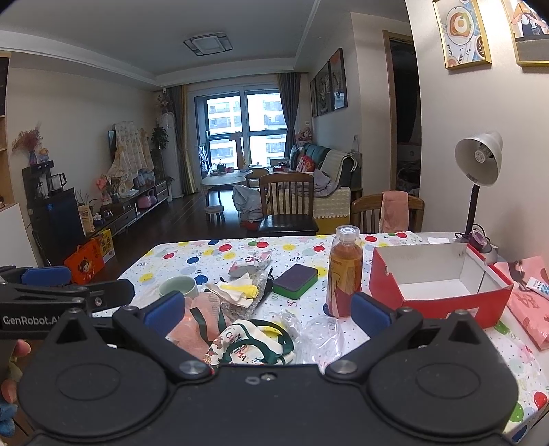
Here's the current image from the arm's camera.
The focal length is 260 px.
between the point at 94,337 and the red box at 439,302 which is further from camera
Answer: the red box at 439,302
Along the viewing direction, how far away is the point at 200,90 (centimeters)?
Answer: 431.2cm
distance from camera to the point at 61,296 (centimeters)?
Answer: 9.8cm
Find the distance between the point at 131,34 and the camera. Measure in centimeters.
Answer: 195.6cm
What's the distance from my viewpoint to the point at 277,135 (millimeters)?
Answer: 4749mm
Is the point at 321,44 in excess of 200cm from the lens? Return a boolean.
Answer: true
